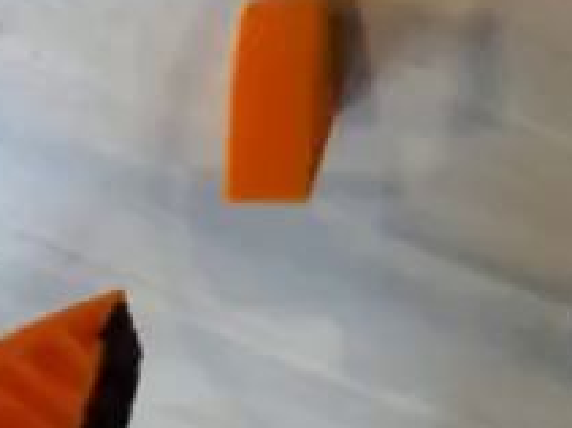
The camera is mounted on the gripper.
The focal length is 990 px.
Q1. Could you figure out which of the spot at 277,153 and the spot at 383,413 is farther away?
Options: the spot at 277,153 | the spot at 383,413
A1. the spot at 383,413

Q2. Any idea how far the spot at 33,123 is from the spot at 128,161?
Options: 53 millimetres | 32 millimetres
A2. 32 millimetres

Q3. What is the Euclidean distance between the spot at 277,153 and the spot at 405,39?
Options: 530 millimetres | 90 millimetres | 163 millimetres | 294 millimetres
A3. 90 millimetres

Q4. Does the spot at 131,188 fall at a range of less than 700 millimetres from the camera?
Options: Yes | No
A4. Yes

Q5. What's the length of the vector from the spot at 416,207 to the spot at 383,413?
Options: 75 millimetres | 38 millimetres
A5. 75 millimetres

